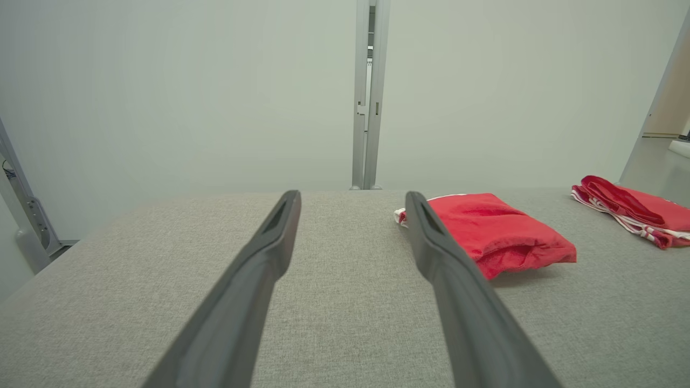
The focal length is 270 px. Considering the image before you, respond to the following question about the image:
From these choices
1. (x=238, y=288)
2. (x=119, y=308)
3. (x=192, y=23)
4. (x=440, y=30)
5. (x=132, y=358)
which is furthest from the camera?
(x=440, y=30)

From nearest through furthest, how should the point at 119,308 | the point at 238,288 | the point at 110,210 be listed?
the point at 238,288, the point at 119,308, the point at 110,210

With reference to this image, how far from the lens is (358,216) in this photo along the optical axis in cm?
41.8

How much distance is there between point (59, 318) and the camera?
250mm

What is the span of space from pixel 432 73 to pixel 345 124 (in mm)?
283

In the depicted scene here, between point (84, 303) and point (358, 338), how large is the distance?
0.966ft

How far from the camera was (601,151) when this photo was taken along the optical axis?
882mm

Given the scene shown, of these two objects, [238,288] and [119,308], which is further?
[119,308]

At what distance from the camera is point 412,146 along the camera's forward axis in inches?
32.23

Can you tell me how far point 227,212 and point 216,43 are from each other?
1.587ft

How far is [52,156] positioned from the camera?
733 mm

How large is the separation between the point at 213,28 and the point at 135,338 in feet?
2.264

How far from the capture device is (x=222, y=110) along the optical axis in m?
0.729

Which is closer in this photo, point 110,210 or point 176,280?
point 176,280

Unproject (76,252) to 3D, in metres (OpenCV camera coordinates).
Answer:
(-0.384, 0.098, 0.357)

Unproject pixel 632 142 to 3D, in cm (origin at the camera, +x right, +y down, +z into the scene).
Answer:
(102.0, -14.7, 87.8)

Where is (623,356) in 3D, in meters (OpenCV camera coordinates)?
(0.257, 0.159, 0.222)

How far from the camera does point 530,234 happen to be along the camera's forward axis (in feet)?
0.934

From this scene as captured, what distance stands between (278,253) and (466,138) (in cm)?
86.2

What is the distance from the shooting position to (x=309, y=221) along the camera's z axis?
40.4cm

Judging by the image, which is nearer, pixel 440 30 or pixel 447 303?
pixel 447 303

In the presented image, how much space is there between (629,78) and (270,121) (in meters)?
1.129

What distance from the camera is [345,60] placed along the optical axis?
0.704m
